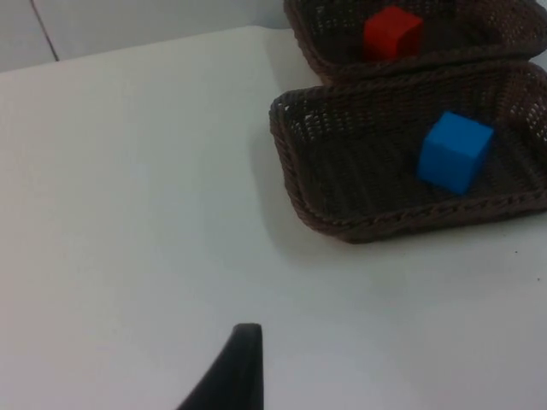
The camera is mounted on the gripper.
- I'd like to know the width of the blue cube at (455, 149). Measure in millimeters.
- 58 millimeters
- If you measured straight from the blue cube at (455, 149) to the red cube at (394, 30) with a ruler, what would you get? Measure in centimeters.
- 19.4 centimeters
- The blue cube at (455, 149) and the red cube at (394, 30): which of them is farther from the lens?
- The red cube
